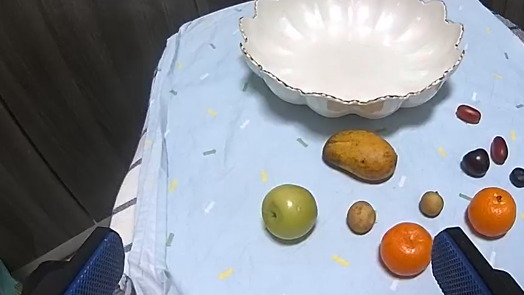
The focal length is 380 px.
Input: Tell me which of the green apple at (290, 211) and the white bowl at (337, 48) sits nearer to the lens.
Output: the green apple
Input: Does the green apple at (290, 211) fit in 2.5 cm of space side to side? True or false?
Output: false
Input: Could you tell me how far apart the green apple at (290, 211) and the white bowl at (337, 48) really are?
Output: 28.5 cm
